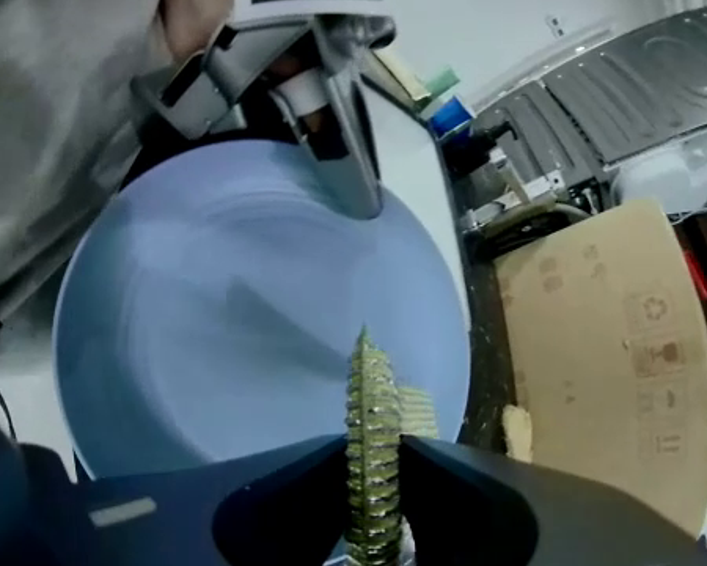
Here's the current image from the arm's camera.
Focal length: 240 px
Of the two, the point at x=511, y=370 and the point at x=553, y=396, the one nearest the camera is the point at x=553, y=396.
The depth at the point at x=472, y=392 is twenty-five centimetres.
In terms of distance to the camera, between the point at x=560, y=382 and the point at x=528, y=371 the larger belongs to the point at x=528, y=371.
Judging by eye, the point at x=588, y=452 is nineteen centimetres from the camera.
The 3D distance between the point at x=560, y=382 and the point at x=528, y=371 comes to six centimetres.
The range from the camera to the point at x=472, y=242 is thirty-eight centimetres.
